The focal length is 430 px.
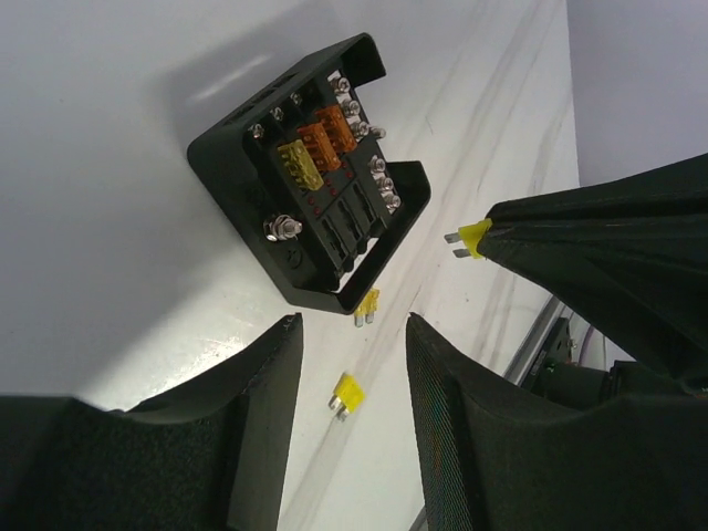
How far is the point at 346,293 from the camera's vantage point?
0.187 meters

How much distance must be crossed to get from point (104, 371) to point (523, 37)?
1.417 feet

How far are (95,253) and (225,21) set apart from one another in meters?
0.099

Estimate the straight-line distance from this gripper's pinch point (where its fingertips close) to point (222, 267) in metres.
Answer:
0.052

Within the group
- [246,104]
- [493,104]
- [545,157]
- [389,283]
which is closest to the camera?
[246,104]

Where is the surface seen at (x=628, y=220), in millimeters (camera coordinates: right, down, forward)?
(79, -13, 124)

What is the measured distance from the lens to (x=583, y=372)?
1.485 ft

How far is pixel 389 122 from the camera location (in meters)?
0.246

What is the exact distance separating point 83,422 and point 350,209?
15.5cm

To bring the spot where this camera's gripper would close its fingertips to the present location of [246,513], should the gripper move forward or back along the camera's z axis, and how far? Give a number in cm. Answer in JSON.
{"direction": "back", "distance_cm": 7.4}

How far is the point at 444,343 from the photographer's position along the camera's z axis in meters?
0.115

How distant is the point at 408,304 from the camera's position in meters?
0.272

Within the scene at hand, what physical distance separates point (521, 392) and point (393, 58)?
0.708 ft

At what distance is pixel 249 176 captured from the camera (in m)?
0.140

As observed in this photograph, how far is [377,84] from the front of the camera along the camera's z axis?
0.773ft

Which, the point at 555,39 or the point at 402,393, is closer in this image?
the point at 402,393

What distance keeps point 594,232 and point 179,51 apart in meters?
0.149

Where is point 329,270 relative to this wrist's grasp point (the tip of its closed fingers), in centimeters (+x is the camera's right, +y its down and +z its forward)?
(-0.4, -1.7, 3.1)

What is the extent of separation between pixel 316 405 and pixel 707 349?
0.156 metres

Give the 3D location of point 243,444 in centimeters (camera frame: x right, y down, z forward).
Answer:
(-1.9, 3.0, 7.4)

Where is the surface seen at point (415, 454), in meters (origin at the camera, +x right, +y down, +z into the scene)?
(0.041, 0.126, 0.290)

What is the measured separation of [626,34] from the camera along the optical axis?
50.0 cm

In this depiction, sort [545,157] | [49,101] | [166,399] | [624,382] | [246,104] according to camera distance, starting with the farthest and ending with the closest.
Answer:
1. [545,157]
2. [624,382]
3. [246,104]
4. [49,101]
5. [166,399]

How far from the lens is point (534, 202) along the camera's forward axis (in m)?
0.143

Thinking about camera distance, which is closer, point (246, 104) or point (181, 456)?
point (181, 456)

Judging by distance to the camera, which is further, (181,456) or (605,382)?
(605,382)

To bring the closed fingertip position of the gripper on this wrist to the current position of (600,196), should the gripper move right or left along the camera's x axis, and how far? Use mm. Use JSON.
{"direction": "right", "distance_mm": 81}
